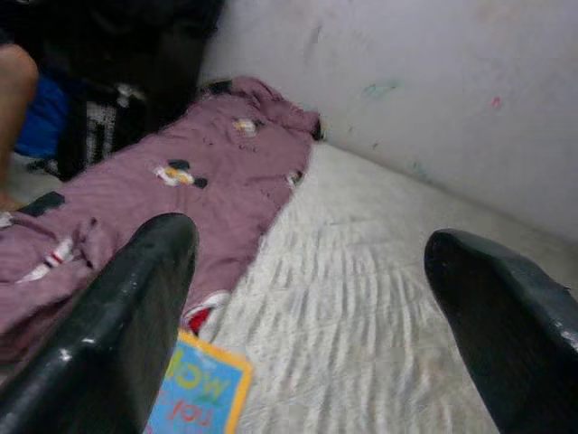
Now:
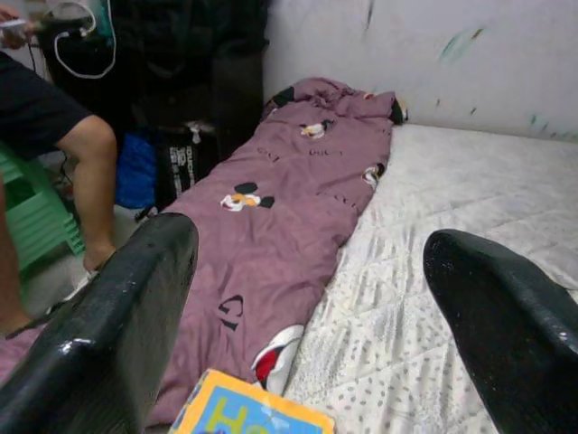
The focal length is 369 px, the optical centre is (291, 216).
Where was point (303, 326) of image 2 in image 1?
[229, 294]
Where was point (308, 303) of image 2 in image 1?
[234, 276]
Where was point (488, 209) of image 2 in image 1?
[376, 228]
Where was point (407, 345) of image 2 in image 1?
[308, 321]
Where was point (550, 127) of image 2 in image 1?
[429, 176]
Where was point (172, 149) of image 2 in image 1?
[90, 105]
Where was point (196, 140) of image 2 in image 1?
[123, 104]
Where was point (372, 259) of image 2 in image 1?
[286, 250]
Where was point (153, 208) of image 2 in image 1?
[52, 161]
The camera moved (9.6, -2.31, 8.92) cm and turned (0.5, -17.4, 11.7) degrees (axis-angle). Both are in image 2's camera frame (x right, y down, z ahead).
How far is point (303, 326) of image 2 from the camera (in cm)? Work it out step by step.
Same point in image 1: (229, 294)
Lens distortion: small
With the camera's turn undone = (229, 294) rotated by (-0.5, 17.4, -11.7) degrees = (359, 297)
Disparity in x = 359 − 303 = 56 px
Pixels from centre = 359 − 291 = 68 px
Depth = (focal length × move right − pixels from centre × move ahead) ÷ disparity = (369 × 9.6 − 68 × 8.92) ÷ 56 = (3542.4 − 606.56) ÷ 56 = 2935.84 ÷ 56 = 52.4 cm
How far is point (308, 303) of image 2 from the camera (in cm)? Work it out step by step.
Same point in image 1: (234, 276)
Lens distortion: small
With the camera's turn undone = (234, 276) rotated by (-0.5, 17.4, -11.7) degrees = (360, 278)
Disparity in x = 360 − 308 = 52 px
Pixels from centre = 360 − 291 = 69 px
Depth = (focal length × move right − pixels from centre × move ahead) ÷ disparity = (369 × 9.6 − 69 × 8.92) ÷ 52 = (3542.4 − 615.48) ÷ 52 = 2926.92 ÷ 52 = 56.3 cm
